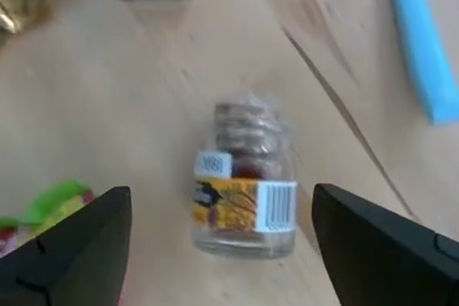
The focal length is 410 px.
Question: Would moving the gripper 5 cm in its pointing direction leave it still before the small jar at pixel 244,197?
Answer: No.

